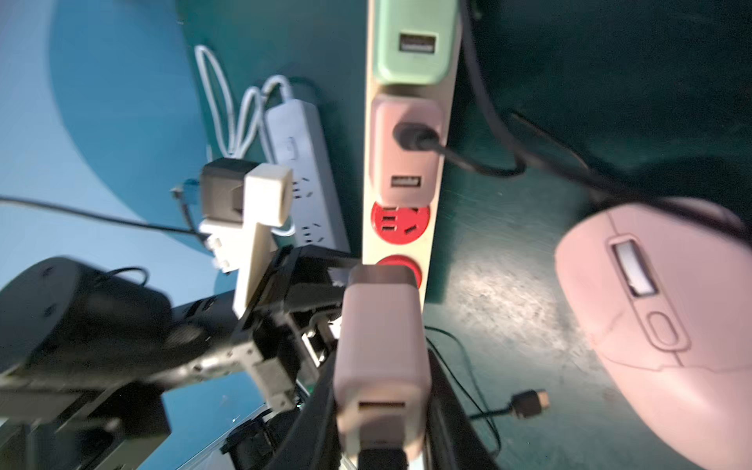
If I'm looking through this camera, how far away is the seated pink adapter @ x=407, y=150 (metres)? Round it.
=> 0.12 metres.
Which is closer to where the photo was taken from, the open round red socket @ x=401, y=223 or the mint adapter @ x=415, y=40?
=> The mint adapter.
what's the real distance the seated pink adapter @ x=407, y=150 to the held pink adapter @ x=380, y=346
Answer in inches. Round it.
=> 3 inches.
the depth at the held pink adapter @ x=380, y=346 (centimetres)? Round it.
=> 7 centimetres.
